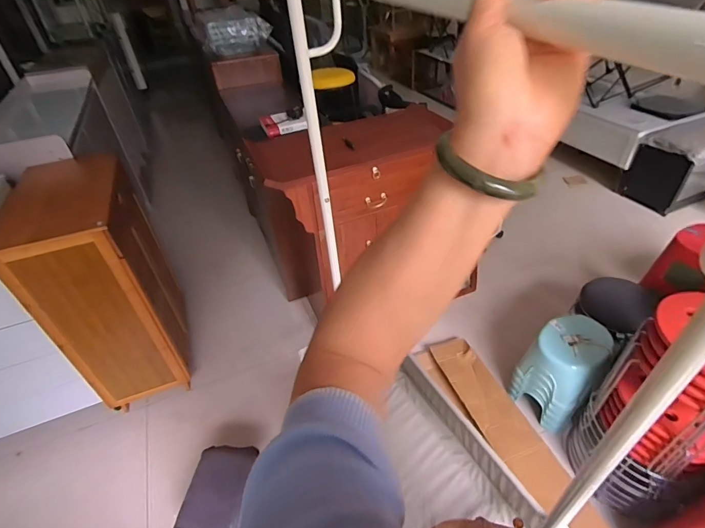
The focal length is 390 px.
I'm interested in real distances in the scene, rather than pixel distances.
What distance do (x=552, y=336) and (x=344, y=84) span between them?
1770 millimetres

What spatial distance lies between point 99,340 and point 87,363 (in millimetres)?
93

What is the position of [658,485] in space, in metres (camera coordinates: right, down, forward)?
(0.886, 0.641, 1.118)

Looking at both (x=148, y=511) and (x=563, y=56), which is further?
(x=148, y=511)

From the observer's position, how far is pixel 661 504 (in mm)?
1129

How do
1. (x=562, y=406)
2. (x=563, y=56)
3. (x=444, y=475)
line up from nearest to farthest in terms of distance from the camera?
(x=563, y=56)
(x=444, y=475)
(x=562, y=406)

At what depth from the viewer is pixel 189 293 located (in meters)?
2.06

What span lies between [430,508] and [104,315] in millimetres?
1254

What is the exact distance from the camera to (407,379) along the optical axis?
139.7cm

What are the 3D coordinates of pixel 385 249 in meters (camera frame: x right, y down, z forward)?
(0.023, -0.010, 0.273)

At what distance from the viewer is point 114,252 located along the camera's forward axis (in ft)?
4.13

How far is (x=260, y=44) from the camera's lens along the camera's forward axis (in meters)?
2.44

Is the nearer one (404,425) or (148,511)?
(404,425)

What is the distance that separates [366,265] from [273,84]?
229.9 centimetres

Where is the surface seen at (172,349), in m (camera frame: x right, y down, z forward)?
(-0.700, 0.335, 1.546)

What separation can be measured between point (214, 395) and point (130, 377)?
34.2 cm

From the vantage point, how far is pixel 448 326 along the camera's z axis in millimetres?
1885

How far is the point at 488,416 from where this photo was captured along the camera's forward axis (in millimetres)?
1552

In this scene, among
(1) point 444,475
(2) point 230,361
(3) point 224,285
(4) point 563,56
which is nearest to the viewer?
(4) point 563,56

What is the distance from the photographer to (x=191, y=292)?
2063 millimetres

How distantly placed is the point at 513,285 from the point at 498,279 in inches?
3.60

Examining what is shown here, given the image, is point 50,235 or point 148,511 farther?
point 148,511

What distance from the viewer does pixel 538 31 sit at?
225mm
